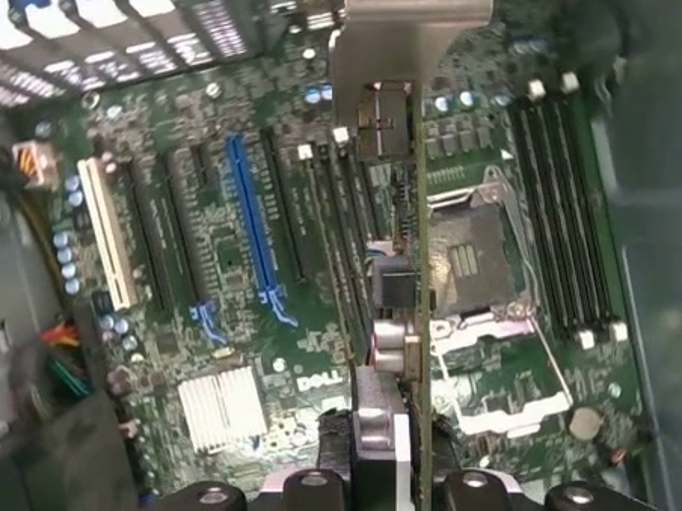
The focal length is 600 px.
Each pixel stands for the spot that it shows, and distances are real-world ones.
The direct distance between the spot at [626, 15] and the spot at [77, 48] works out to 262 mm.
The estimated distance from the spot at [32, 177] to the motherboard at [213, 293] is 115 mm.
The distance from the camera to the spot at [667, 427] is 338 mm.
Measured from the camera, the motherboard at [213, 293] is 350 mm away.
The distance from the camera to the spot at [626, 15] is 283 mm.
